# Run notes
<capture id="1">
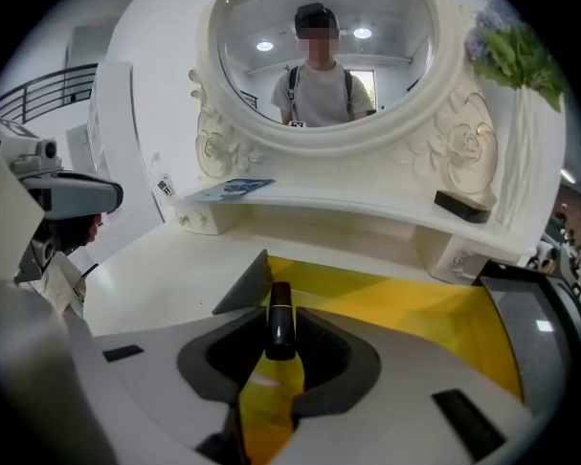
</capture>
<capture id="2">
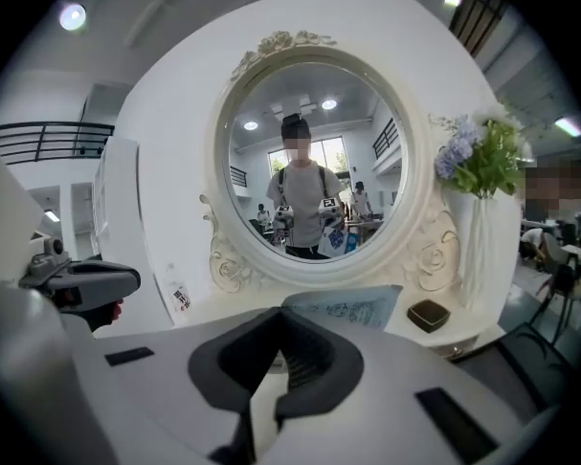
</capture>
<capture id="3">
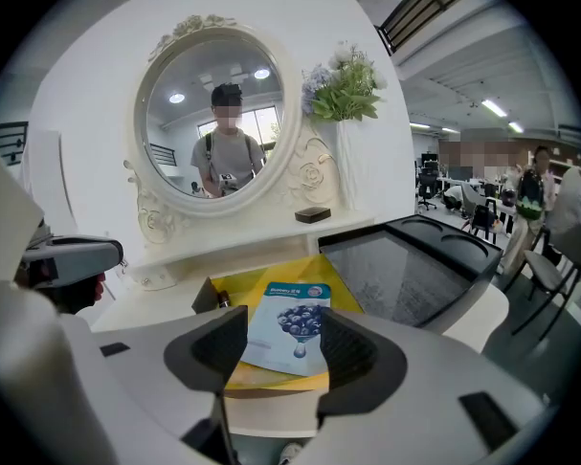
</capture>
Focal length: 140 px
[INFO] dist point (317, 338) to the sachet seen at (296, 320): 4 centimeters
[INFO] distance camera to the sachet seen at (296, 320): 18 centimeters
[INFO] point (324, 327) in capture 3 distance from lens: 9 centimeters
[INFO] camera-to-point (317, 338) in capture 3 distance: 15 centimeters
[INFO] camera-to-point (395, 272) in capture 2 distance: 27 centimeters
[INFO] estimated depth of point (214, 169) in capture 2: 34 centimeters
